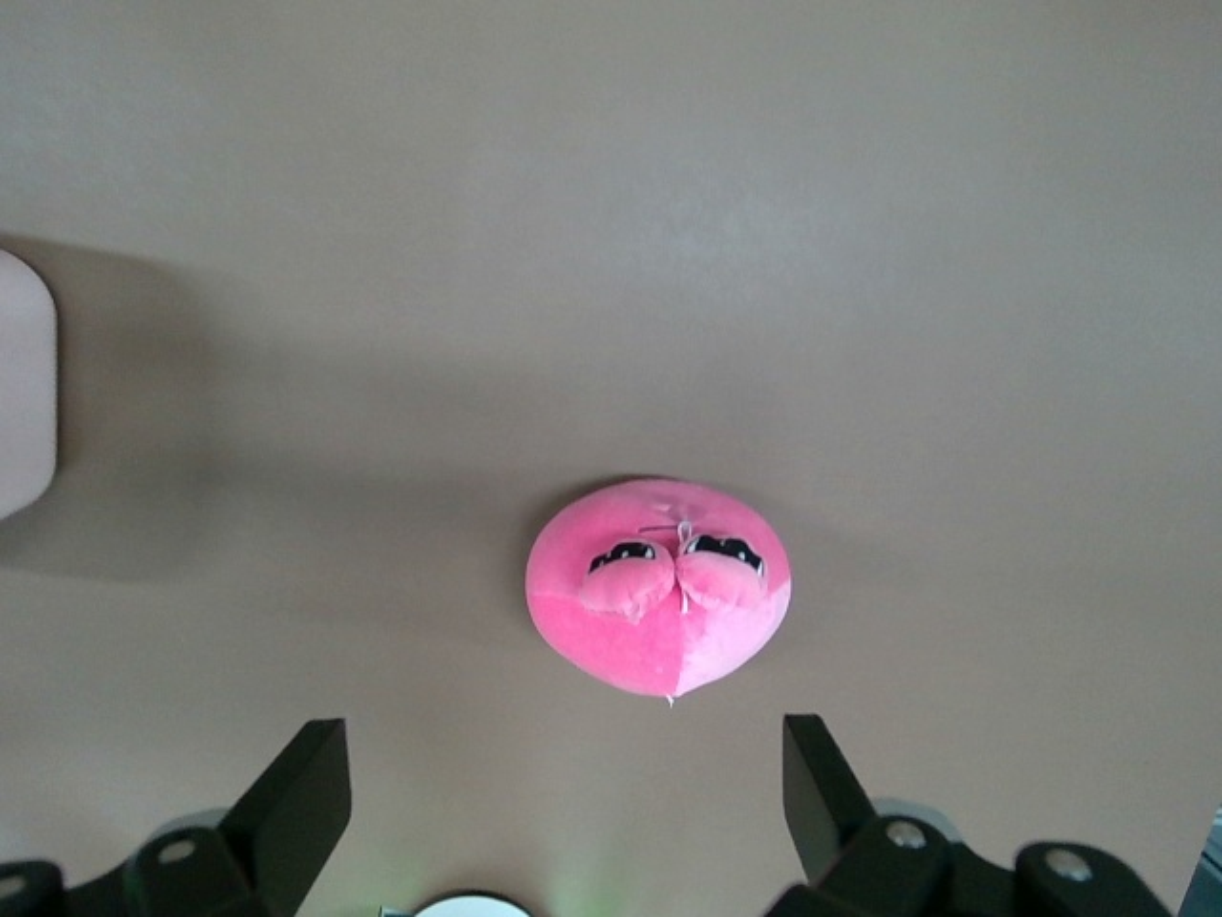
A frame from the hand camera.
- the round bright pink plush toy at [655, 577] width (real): 17.1 cm
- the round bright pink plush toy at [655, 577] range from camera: 41.8 cm
